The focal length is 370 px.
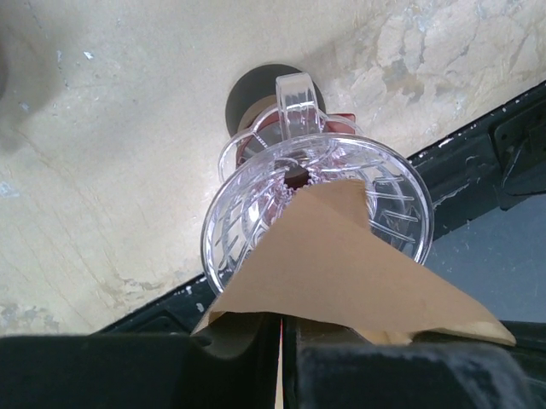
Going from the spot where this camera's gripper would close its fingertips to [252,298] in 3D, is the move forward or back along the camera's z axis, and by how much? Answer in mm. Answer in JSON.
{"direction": "back", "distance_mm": 53}

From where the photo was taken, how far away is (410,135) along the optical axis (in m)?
0.36

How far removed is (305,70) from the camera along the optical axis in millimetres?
326

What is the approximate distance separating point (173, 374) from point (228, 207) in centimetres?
12.0

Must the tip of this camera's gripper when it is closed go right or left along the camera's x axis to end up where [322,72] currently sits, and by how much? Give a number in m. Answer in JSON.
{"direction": "right", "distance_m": 0.038}

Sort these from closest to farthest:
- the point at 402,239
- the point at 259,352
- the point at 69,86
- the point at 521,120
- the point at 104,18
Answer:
1. the point at 259,352
2. the point at 402,239
3. the point at 104,18
4. the point at 69,86
5. the point at 521,120

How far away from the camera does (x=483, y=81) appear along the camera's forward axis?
0.34m

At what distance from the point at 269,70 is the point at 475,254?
1.111ft

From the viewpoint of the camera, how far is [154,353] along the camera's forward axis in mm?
34

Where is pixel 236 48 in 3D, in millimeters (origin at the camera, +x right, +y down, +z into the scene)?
(-30, -131, 315)

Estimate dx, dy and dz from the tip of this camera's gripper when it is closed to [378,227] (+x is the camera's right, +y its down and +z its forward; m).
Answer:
(0.046, -0.015, 0.033)

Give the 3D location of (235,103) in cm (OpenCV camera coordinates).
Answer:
(-3.3, -8.9, 32.9)

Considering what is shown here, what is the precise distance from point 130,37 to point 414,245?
10.77 inches

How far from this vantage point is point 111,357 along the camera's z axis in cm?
3.4

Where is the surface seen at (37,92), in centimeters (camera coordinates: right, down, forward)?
(-19.3, -9.2, 32.1)

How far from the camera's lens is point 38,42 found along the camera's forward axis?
0.996 ft

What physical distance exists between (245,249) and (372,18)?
250mm

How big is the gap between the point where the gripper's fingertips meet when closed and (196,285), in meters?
0.30

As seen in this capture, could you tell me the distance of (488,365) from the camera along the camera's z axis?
0.102ft

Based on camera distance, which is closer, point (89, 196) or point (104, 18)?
point (104, 18)

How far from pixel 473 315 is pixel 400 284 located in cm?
2.1

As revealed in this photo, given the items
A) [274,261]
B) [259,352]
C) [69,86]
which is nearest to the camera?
[259,352]

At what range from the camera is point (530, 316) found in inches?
19.88

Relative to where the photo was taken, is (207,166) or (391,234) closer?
(391,234)

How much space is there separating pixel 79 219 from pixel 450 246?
0.41 metres

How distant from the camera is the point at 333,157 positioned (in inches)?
5.97

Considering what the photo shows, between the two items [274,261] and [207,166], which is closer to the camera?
[274,261]
